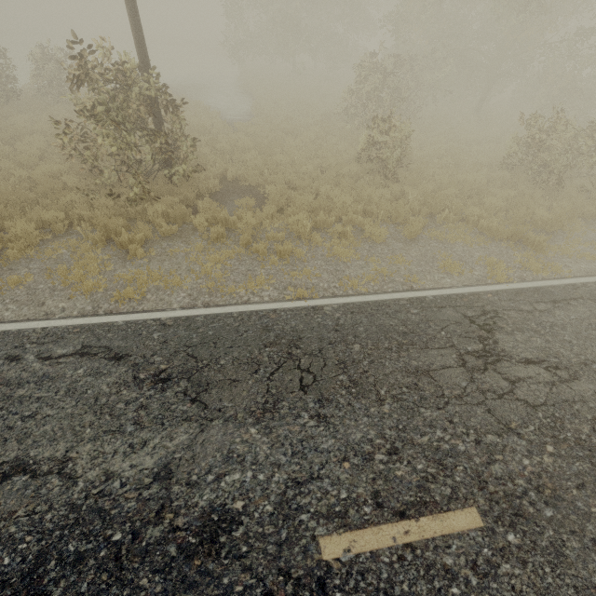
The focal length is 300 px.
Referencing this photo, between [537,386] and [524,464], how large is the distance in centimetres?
136

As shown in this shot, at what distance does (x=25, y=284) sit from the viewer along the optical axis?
599 centimetres

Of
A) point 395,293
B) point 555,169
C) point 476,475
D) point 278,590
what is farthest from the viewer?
point 555,169

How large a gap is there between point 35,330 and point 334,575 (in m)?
5.57

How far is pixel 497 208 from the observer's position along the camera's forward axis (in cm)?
902

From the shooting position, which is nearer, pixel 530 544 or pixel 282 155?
pixel 530 544

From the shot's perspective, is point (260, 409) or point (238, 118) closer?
point (260, 409)

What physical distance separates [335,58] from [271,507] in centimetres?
3253

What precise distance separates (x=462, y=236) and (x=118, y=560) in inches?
362

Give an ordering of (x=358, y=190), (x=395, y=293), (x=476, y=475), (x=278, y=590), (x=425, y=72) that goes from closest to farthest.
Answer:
(x=278, y=590) → (x=476, y=475) → (x=395, y=293) → (x=358, y=190) → (x=425, y=72)

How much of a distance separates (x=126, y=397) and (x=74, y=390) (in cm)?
75

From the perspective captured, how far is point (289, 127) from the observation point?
14477mm

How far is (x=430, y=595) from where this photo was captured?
2766 mm

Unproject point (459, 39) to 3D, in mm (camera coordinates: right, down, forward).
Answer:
(10200, -16314, 18812)

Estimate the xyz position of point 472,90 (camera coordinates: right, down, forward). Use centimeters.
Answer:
(1185, -1406, 2022)

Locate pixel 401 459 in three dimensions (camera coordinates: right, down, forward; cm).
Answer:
(126, 197, 362)

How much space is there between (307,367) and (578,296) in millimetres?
6040

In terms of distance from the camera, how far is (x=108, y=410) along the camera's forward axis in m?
3.93

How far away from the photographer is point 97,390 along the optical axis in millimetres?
4141

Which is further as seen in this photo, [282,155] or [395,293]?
[282,155]

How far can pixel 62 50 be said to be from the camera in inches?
634

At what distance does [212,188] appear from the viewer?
9.92 meters

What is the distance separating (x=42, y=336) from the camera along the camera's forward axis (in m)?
4.84
